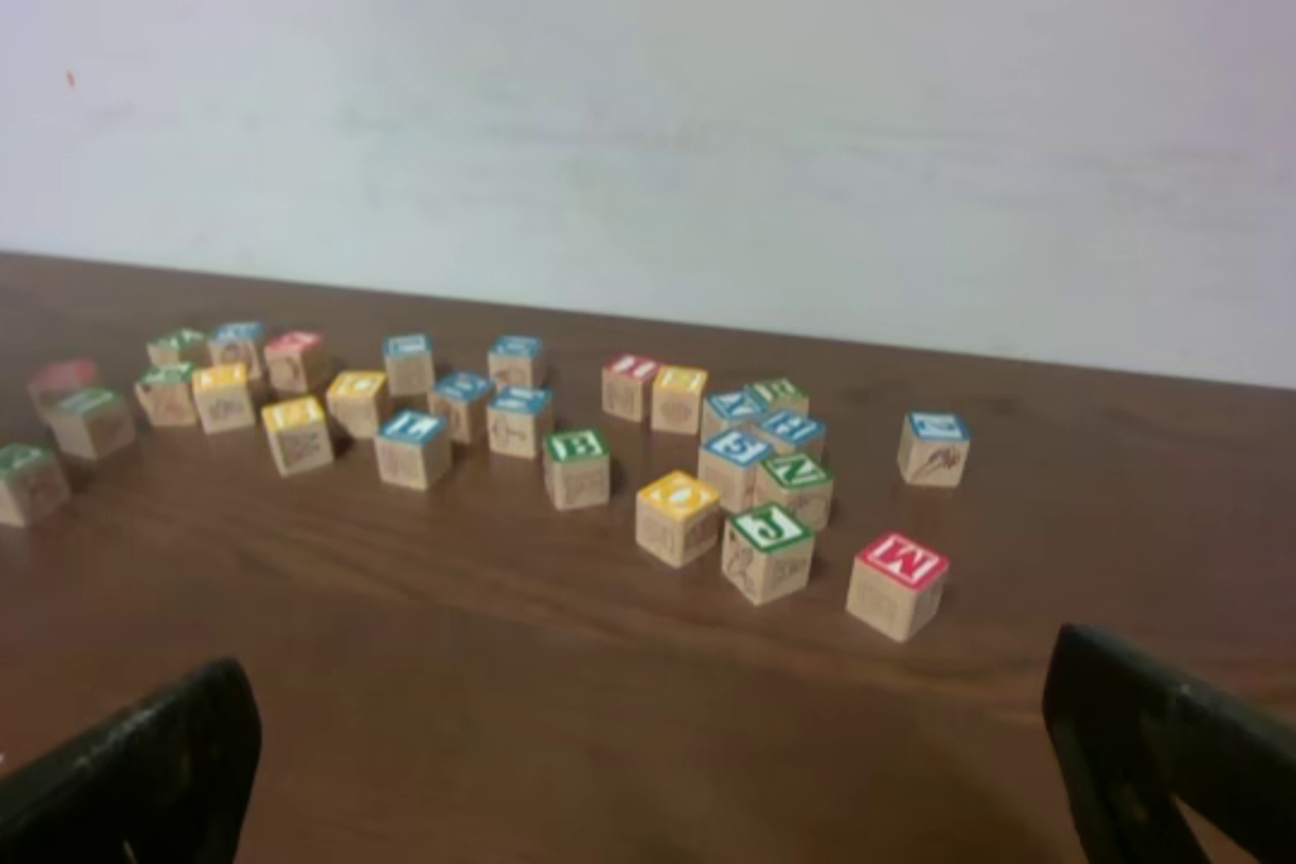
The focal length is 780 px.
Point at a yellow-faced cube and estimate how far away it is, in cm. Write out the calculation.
Pixel: (678, 500)
Edges: (679, 471), (679, 565)
Apparent size = 565 - 471 = 94 px
Actual size ≈ 4.6 cm
Depth = focal length * actual size / apparent size = 780 * 4.6 / 94 = 38.2 cm
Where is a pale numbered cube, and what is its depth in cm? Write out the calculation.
Pixel: (896, 572)
Edges: (855, 565), (937, 606)
Apparent size = sqrt((937 - 855)^2 + (606 - 565)^2) = 92 px
Actual size ≈ 3.9 cm
Depth = focal length * actual size / apparent size = 780 * 3.9 / 92 = 33.1 cm
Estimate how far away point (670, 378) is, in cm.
48.0
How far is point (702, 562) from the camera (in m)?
0.380
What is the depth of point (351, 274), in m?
0.699
